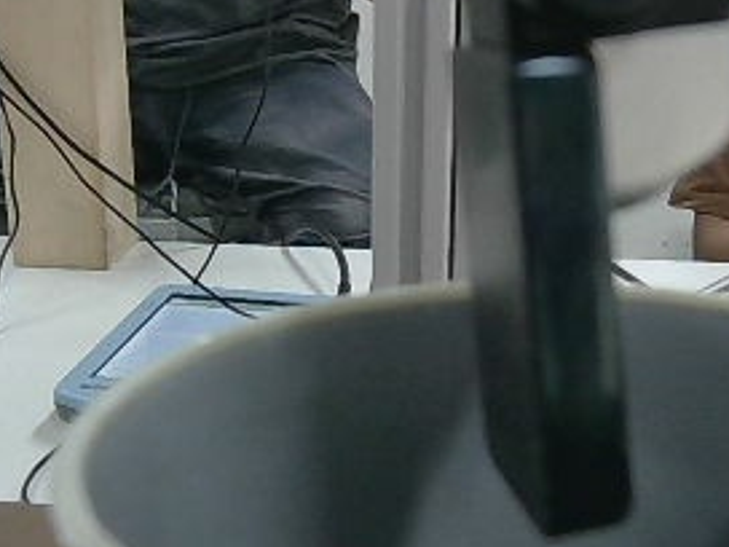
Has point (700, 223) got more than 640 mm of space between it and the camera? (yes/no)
Yes
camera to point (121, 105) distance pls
1200 mm
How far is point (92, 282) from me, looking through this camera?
1147 mm
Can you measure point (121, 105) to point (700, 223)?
669 mm
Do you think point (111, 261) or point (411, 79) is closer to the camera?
Point (411, 79)
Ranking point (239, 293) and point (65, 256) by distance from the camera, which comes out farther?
Point (65, 256)
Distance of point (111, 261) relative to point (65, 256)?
42 mm
